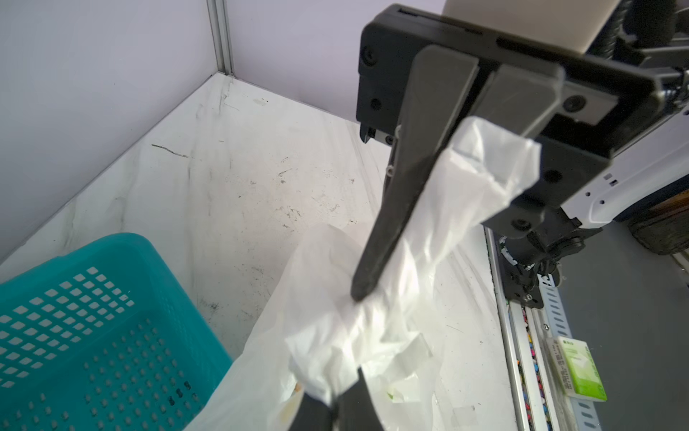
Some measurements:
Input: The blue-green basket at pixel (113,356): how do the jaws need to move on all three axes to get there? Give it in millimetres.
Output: Left 256mm, then down 175mm, then forward 120mm
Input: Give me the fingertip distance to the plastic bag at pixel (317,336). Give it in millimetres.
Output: 27mm
